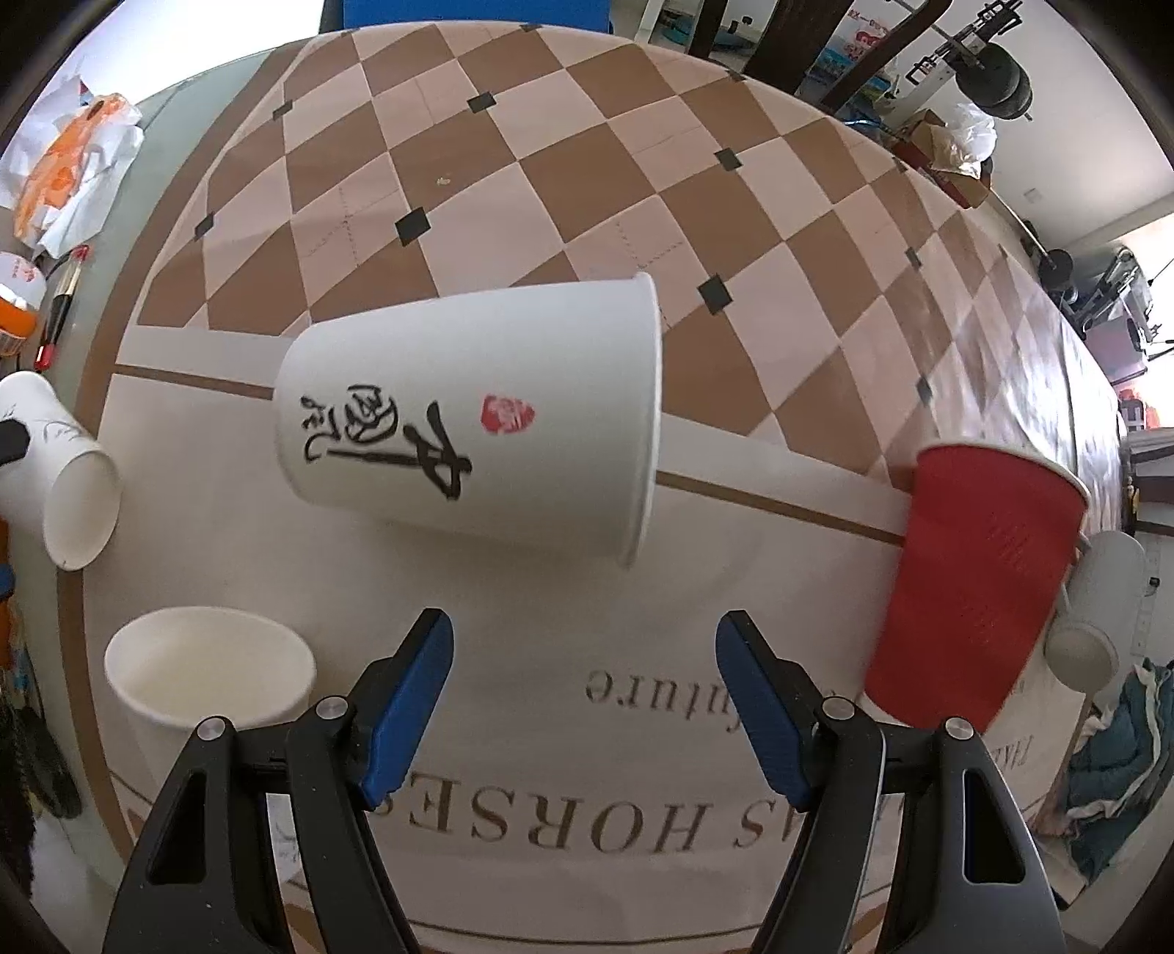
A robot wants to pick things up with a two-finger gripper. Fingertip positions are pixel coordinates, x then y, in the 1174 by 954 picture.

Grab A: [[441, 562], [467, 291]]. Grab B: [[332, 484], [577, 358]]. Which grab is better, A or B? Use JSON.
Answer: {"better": "A", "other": "too_narrow"}

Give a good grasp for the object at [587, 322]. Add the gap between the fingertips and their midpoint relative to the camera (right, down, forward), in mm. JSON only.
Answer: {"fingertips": [[448, 580], [465, 281]], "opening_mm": 78, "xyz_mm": [-32, -19, 107]}

